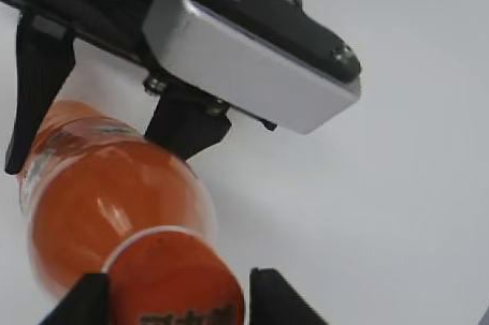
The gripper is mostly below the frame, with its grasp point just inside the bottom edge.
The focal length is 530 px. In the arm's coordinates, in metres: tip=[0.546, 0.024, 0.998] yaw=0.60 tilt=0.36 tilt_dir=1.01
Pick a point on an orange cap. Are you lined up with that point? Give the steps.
Orange cap: at (174, 319)
Going straight down, the gripper lands at: (183, 312)
Offset right in the image: about -0.005 m
Offset up in the image: about 0.005 m
Image right, in the arm's axes = (cos(yaw), sin(yaw)) = (cos(0.60), sin(0.60)) = (0.825, 0.565)
Image up, in the arm's axes = (-sin(yaw), cos(yaw)) = (-0.565, 0.825)
Move = offset right * image right + offset up * image up = -0.005 * (0.825, 0.565) + 0.005 * (-0.565, 0.825) = (-0.007, 0.001) m
New position = tip + move = (0.546, 0.024) + (-0.007, 0.001) = (0.539, 0.025) m
Length of the move = sqrt((-0.007)^2 + 0.001^2) = 0.007 m
Lined up (within 0.02 m)? 0.007 < 0.02, so yes
